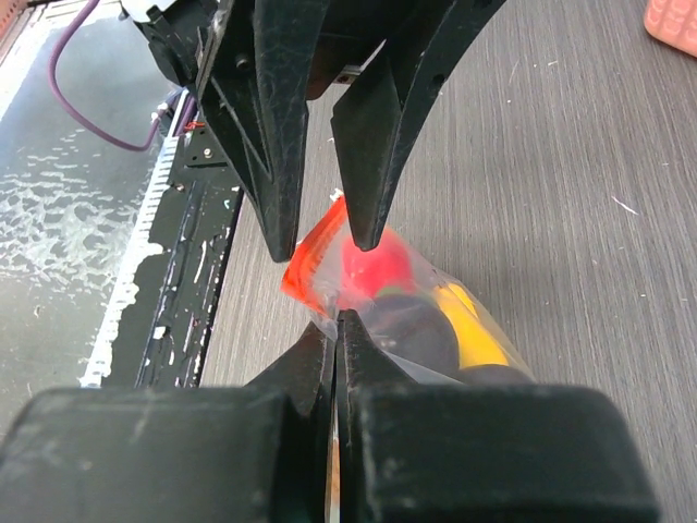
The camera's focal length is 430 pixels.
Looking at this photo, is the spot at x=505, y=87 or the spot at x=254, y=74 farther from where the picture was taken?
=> the spot at x=505, y=87
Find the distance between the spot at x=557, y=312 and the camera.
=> about 34.4 cm
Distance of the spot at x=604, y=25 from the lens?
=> about 45.8 cm
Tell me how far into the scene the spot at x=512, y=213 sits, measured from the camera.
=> about 39.1 cm
